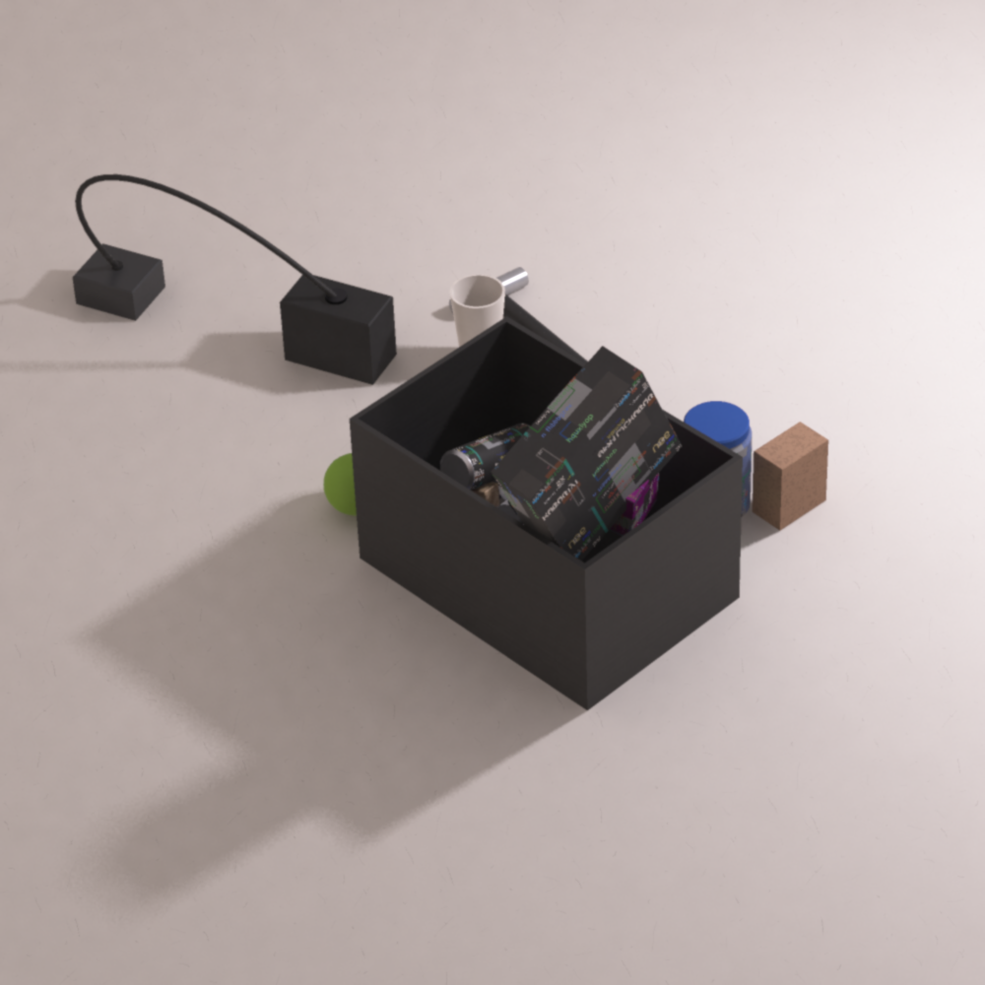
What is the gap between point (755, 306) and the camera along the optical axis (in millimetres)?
4528

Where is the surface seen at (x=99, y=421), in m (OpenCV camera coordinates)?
(-0.496, -0.090, 4.394)

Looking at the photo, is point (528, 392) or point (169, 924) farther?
point (528, 392)

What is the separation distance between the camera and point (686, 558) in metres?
3.98

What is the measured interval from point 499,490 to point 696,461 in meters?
0.24

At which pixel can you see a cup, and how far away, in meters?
(476,304), 4.440 meters

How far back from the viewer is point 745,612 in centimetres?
409.4

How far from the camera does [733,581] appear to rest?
4.08 meters

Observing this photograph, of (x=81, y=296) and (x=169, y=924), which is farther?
(x=81, y=296)

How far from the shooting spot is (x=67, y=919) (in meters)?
3.76

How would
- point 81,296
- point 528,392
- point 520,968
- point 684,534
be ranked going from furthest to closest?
1. point 81,296
2. point 528,392
3. point 684,534
4. point 520,968

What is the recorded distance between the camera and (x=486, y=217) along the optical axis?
4692 mm

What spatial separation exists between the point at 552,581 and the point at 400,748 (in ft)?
0.85

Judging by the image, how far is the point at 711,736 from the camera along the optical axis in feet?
12.93

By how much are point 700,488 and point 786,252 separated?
2.507ft

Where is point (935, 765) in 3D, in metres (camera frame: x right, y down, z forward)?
(0.496, 0.306, 3.896)

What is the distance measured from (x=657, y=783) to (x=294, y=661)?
0.47 metres

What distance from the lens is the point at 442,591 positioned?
160.69 inches
